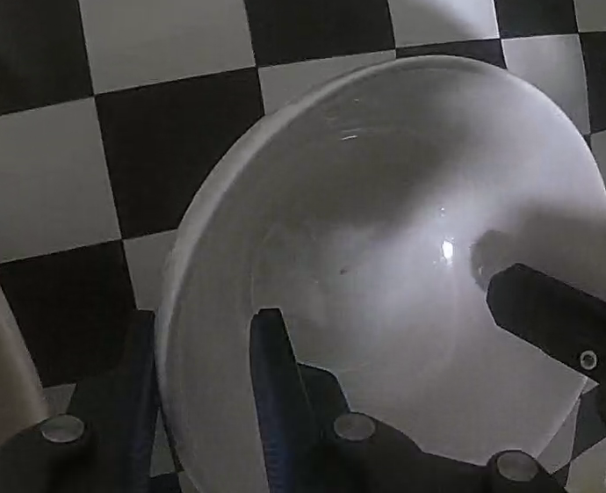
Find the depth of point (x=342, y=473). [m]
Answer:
It's 0.079 meters away.
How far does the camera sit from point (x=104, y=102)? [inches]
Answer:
5.5 inches or so.
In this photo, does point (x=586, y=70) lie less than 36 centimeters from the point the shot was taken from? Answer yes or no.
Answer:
yes
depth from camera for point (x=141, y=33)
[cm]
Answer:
That's 13.7 centimeters.
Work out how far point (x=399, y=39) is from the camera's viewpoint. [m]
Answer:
I'd say 0.164 meters.
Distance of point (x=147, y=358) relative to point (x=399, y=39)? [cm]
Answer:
The distance is about 12.4 centimeters.
